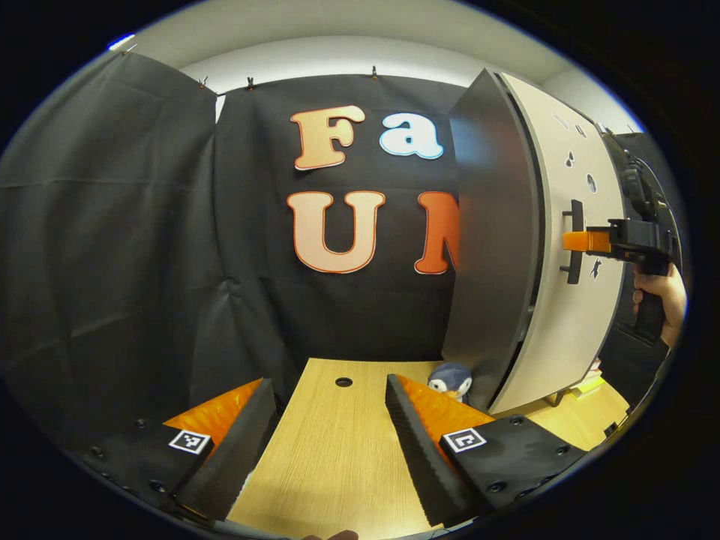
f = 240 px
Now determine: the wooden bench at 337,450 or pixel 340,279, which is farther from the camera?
pixel 340,279
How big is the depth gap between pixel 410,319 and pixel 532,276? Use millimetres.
around 511 mm
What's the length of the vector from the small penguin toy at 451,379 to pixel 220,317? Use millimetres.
around 744 mm
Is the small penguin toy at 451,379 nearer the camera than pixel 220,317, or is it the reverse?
the small penguin toy at 451,379
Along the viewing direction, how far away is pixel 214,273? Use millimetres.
around 715 mm
